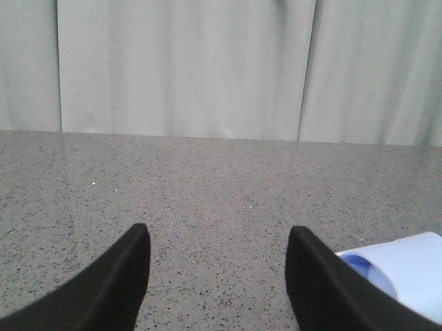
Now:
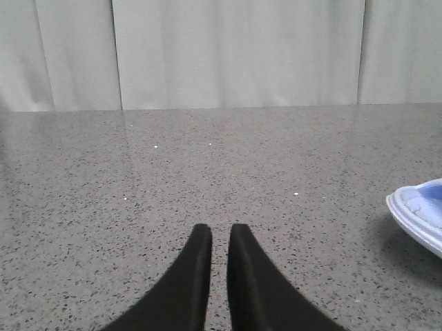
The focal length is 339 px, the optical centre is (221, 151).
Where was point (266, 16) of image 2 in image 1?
[218, 51]
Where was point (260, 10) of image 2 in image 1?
[212, 45]
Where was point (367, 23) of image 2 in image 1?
[310, 67]
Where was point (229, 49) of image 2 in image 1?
[179, 78]
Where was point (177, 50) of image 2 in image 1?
[125, 76]
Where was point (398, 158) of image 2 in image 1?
[328, 207]
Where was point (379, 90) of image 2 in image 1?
[318, 129]
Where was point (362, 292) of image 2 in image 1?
out of view
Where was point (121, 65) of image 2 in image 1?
[63, 86]
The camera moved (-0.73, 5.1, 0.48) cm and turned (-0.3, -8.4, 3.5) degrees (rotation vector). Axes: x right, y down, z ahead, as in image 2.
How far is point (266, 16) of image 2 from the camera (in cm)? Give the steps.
Same point in image 1: (218, 51)
Lens distortion: small
Corrected for the turn = (218, 51) rotated by (0.3, 8.4, -3.5) degrees = (262, 47)
Disparity in y = 47 - 16 = 31 px
Pixels from centre = 47 - 151 = -104 px
Depth = (focal length * move down - pixels from centre * move ahead) / disparity = (339 * 5.1 - (-104) * 0.48) / 31 = (1728.9 - (-49.92)) / 31 = 1778.82 / 31 = 57.4 cm
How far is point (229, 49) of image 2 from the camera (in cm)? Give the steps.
Same point in image 1: (179, 78)
Lens distortion: small
Corrected for the turn = (179, 78) rotated by (0.3, 8.4, -3.5) degrees = (224, 78)
Disparity in y = 78 - 49 = 29 px
Pixels from centre = 78 - 151 = -73 px
Depth = (focal length * move down - pixels from centre * move ahead) / disparity = (339 * 5.1 - (-73) * 0.48) / 29 = (1728.9 - (-35.04)) / 29 = 1763.94 / 29 = 60.8 cm
